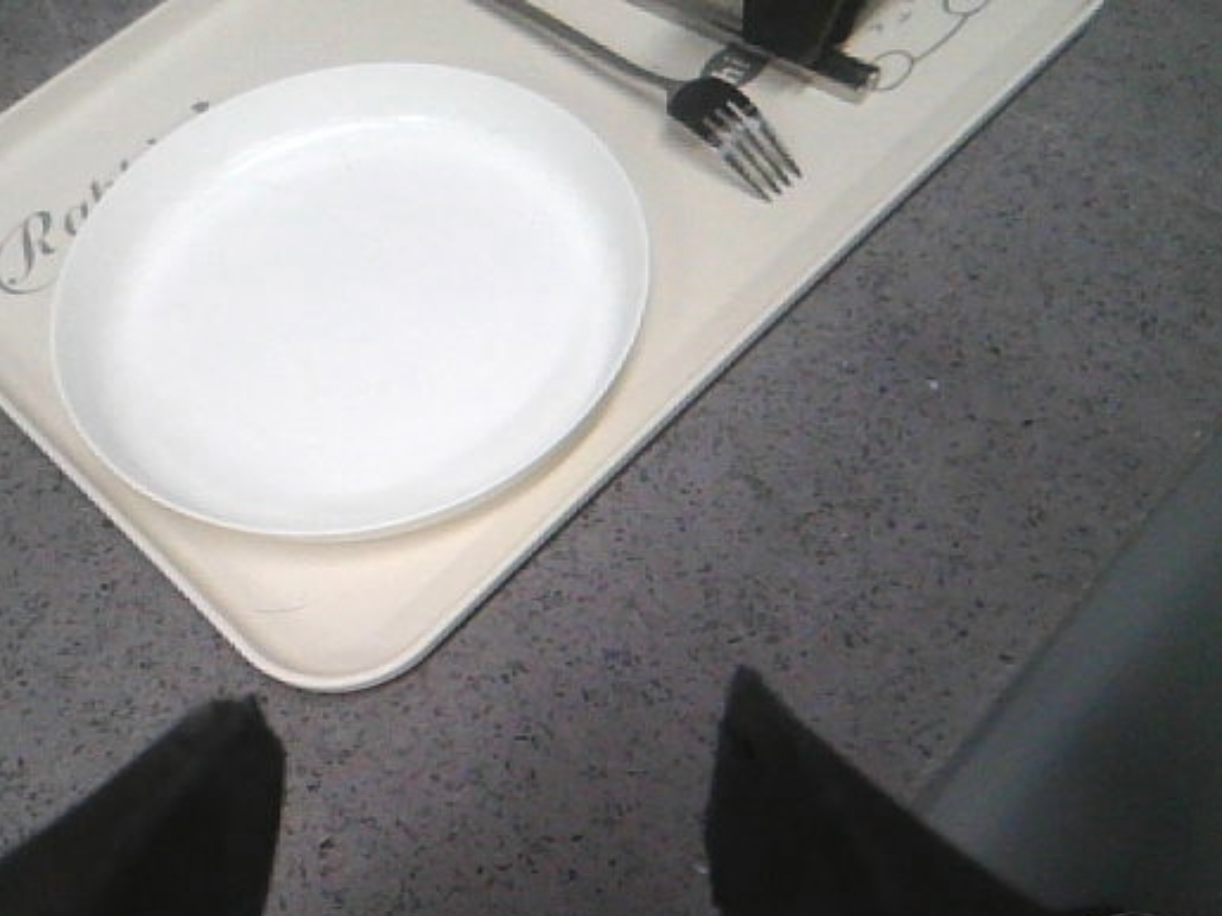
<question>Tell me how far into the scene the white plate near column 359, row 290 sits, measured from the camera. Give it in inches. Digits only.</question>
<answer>14.7</answer>
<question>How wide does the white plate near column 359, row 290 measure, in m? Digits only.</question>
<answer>0.182</answer>
